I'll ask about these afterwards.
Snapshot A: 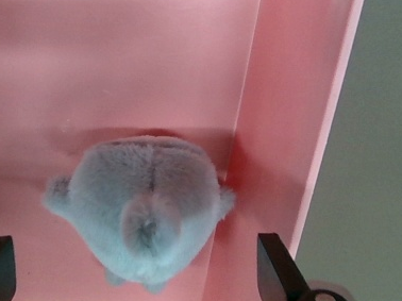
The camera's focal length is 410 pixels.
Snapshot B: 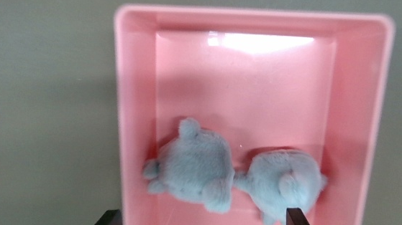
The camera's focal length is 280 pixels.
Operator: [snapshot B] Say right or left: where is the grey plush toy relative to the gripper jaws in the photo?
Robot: left
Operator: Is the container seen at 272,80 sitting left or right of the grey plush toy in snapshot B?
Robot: right
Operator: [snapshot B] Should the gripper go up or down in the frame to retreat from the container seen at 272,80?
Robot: down
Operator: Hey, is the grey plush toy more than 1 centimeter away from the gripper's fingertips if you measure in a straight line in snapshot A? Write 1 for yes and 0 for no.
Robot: 1
